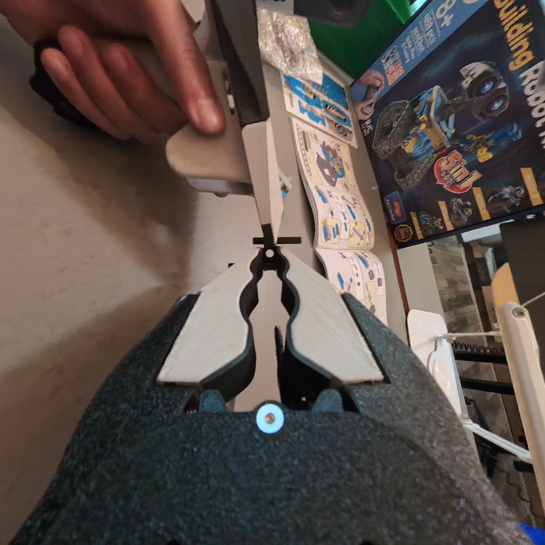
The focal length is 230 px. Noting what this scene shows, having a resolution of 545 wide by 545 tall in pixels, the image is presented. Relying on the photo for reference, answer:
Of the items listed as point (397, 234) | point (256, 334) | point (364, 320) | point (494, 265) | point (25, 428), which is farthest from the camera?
point (494, 265)

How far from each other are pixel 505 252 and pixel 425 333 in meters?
0.177

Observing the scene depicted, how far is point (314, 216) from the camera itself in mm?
280

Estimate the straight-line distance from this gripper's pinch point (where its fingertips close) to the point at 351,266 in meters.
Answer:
0.179

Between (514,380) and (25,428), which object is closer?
(25,428)

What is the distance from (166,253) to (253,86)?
12.5 centimetres

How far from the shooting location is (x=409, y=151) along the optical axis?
0.374 m

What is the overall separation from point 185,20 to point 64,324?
170 millimetres

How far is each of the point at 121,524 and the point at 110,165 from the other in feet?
0.651

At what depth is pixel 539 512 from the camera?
225.5 cm

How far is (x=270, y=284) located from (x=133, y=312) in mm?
120

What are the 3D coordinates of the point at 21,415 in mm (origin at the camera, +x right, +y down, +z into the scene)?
(-129, 73, 117)

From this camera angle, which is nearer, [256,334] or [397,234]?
[256,334]

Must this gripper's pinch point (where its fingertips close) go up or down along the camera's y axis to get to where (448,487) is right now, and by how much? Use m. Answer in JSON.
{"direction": "down", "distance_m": 0.054}

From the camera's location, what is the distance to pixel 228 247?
211mm

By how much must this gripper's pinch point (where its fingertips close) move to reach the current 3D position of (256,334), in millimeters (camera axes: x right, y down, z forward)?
(-14, 72, 58)

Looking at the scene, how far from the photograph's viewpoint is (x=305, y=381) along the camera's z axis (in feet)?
0.233

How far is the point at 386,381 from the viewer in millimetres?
63

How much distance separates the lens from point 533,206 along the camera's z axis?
0.278 metres

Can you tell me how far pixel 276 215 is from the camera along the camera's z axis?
13.4 centimetres

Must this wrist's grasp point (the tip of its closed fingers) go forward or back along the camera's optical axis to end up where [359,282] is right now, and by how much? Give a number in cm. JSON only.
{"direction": "forward", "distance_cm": 15.0}

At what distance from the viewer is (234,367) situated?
0.222 ft

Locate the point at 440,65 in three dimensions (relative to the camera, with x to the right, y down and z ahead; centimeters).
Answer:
(23.6, -29.0, 32.0)

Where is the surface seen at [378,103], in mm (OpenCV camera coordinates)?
(184, -295, 398)

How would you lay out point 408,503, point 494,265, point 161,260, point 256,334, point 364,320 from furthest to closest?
point 494,265
point 256,334
point 161,260
point 364,320
point 408,503

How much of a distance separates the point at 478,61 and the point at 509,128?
0.317 ft

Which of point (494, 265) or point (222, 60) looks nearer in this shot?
point (222, 60)
